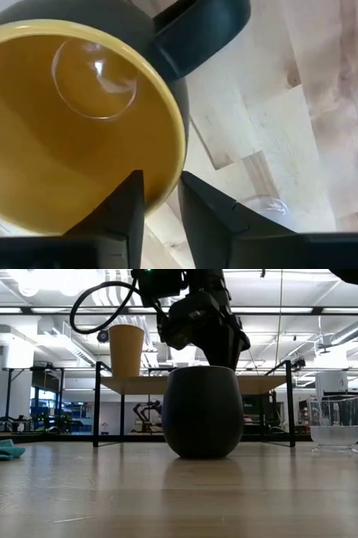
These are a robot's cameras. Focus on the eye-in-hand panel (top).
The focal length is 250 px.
Ignoring sideways offset, the mug at pixel (63, 166) is ahead of the fingertips along the approach axis by 0.04 m.
Measured against the claw, the mug at pixel (63, 166) lies left.
